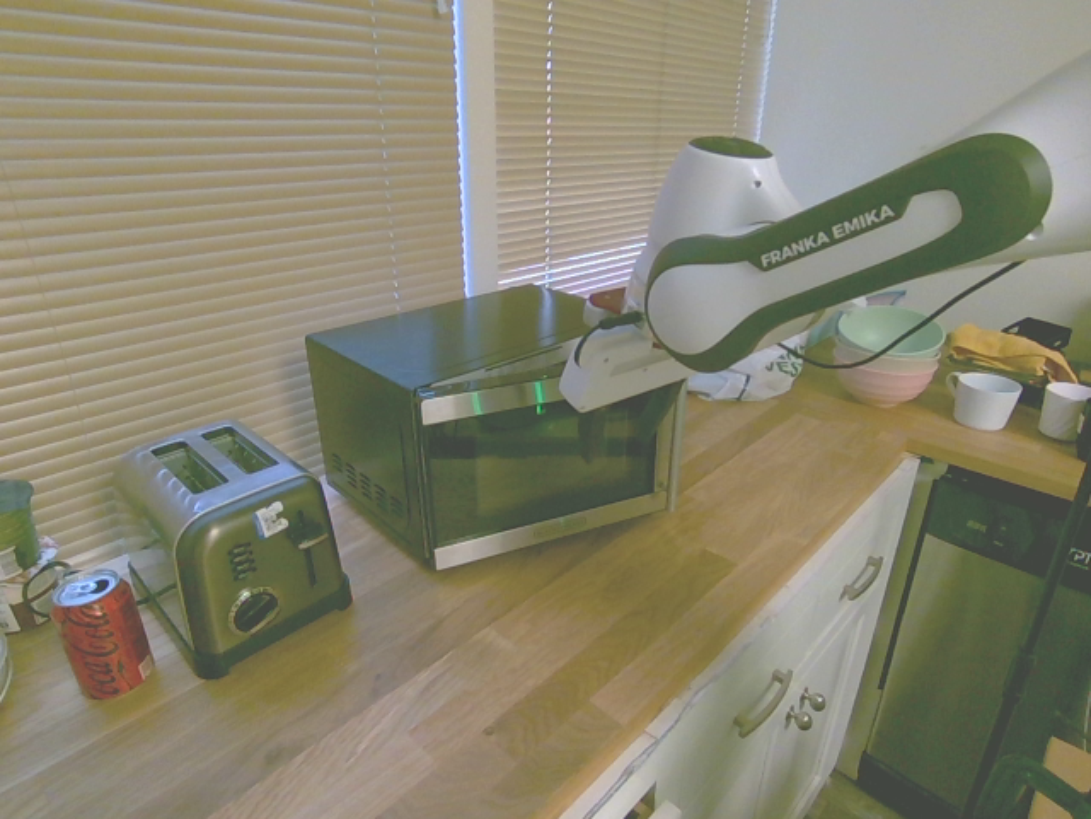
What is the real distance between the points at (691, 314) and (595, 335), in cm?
14.9
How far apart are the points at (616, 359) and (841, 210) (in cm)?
26.0
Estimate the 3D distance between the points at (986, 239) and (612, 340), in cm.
31.3
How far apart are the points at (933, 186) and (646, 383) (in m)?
0.348
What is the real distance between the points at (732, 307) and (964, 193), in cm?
14.4
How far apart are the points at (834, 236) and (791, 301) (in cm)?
4.6
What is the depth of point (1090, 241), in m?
0.363
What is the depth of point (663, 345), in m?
0.502
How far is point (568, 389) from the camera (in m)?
0.643
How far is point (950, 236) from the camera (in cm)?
36.4
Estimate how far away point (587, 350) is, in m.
0.613
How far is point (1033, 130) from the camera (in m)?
0.344
